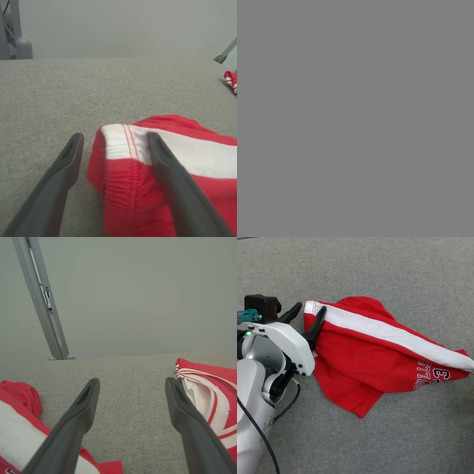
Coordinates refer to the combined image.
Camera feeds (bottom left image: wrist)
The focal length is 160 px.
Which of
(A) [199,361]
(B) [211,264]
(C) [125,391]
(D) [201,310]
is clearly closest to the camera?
(C) [125,391]

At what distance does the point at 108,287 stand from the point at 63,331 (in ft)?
0.792

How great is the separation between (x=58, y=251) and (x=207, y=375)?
1.847ft

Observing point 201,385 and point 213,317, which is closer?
point 201,385

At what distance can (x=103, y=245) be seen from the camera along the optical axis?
20.39 inches

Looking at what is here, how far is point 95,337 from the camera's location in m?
0.658

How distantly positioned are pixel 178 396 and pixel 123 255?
55.3cm

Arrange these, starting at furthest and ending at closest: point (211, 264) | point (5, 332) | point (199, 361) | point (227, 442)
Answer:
1. point (5, 332)
2. point (211, 264)
3. point (199, 361)
4. point (227, 442)

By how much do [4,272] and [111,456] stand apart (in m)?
0.660

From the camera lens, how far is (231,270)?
0.511 metres

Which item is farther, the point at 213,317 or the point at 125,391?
the point at 213,317

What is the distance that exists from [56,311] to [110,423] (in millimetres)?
538

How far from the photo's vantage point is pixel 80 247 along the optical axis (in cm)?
52.6

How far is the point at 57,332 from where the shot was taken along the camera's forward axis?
2.169 ft

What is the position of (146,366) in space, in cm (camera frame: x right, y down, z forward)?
(5.8, 2.2, 32.7)

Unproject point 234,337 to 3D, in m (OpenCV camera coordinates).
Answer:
(0.453, -0.073, 0.605)

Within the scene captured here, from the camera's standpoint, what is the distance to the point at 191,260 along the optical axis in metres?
0.512

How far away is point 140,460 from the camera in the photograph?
0.497ft

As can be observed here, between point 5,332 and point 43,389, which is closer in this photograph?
point 43,389

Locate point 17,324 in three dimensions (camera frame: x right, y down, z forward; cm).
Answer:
(-37.9, -11.7, 64.3)

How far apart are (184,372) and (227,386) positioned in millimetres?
66

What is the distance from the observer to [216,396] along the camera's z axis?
0.172 meters

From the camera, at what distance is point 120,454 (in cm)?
15.8
